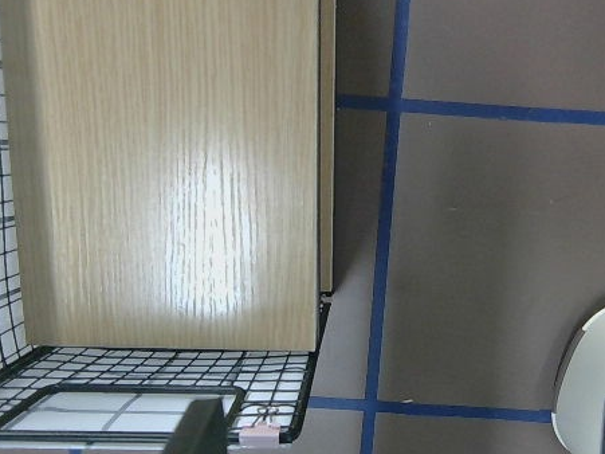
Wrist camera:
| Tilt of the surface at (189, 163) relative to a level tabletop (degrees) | 4 degrees |
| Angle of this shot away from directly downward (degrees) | 7 degrees |
